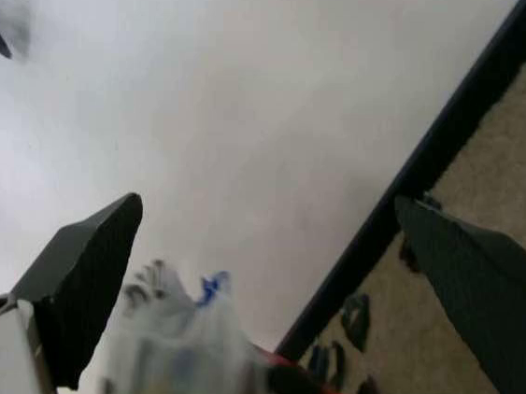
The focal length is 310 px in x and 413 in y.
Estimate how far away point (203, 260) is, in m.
0.53
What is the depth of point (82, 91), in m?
0.43
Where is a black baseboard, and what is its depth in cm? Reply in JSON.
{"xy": [513, 45], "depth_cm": 35.4}
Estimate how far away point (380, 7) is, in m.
0.35
